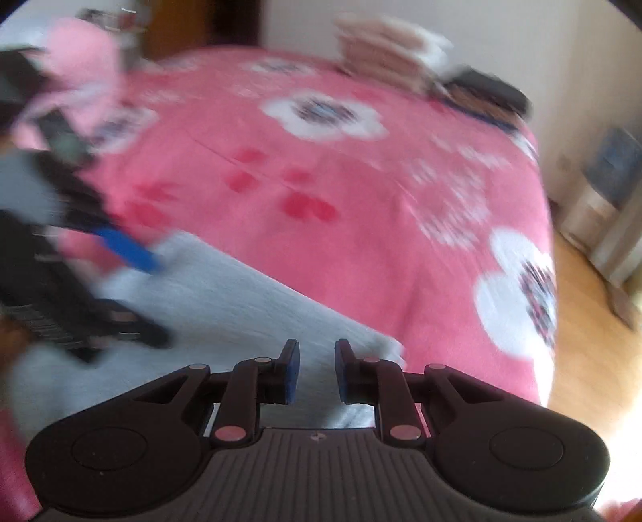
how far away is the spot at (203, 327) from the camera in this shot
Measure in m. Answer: The depth is 0.188 metres.
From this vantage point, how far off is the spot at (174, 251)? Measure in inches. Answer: Maybe 8.7 inches.
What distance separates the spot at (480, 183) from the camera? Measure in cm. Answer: That's 42.2 centimetres.
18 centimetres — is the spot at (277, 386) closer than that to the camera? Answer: yes
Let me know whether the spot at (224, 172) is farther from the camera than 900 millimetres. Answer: no
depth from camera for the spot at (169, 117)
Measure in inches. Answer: Depth: 18.5 inches.
